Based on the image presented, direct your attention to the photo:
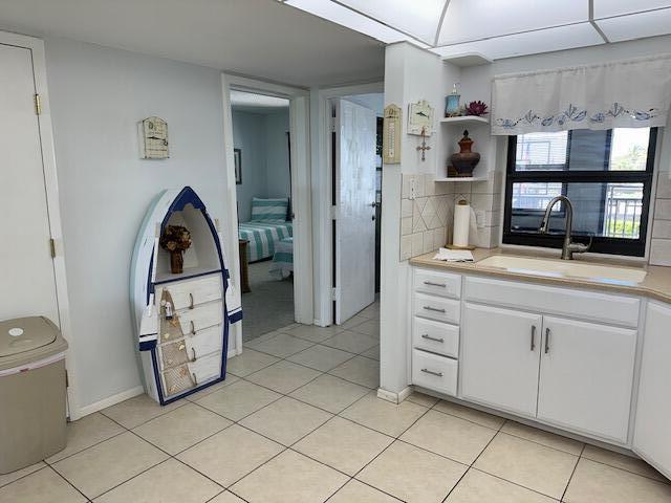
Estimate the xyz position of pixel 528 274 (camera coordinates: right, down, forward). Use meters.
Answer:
(1.00, 0.12, 2.39)

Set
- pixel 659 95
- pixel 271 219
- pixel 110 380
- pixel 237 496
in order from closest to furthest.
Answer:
1. pixel 237 496
2. pixel 659 95
3. pixel 110 380
4. pixel 271 219

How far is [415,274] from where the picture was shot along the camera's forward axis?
281cm

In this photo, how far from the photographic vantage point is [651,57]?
7.91 feet

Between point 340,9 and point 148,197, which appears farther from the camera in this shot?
point 148,197

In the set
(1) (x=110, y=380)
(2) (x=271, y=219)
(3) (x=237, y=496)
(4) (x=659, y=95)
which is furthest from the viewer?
(2) (x=271, y=219)

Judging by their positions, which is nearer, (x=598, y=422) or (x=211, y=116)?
(x=598, y=422)

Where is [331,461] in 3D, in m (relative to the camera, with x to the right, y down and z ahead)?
(-0.02, 1.03, 2.26)

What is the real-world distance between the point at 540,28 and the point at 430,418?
7.17 feet

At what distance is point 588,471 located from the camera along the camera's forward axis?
2186 millimetres

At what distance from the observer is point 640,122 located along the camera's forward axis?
2463 millimetres

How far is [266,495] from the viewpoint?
202 centimetres

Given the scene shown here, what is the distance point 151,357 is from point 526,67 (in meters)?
2.87

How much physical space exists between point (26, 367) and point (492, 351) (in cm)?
234

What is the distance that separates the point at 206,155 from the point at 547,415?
2640 millimetres

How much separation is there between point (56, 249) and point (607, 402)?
2.92 meters

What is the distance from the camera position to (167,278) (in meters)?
2.80

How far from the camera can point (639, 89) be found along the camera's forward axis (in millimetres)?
2459

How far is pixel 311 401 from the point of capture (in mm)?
2863

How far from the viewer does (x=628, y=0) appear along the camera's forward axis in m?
2.06

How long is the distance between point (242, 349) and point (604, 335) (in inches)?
101

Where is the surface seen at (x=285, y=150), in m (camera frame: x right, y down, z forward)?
(-0.89, -1.80, 8.22)

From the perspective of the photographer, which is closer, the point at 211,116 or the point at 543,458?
the point at 543,458
